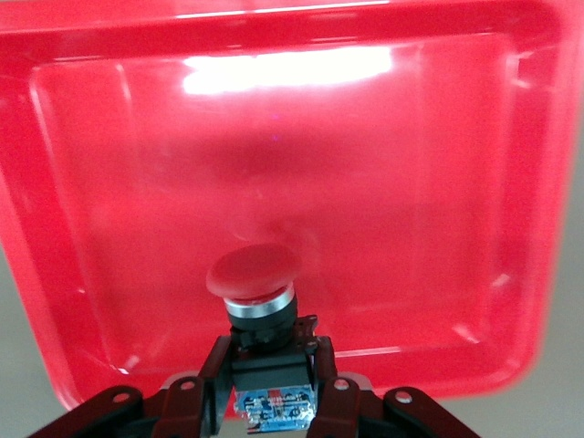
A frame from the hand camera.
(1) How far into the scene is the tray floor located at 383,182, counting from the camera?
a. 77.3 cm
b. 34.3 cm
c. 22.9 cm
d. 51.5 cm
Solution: c
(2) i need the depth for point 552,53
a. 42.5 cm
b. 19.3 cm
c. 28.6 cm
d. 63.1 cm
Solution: b
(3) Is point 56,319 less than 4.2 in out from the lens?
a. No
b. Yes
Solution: a
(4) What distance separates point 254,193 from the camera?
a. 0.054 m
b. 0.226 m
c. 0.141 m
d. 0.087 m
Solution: b
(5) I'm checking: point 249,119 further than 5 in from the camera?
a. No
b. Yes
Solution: b
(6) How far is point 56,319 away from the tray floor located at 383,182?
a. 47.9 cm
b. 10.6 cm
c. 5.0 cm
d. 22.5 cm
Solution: d
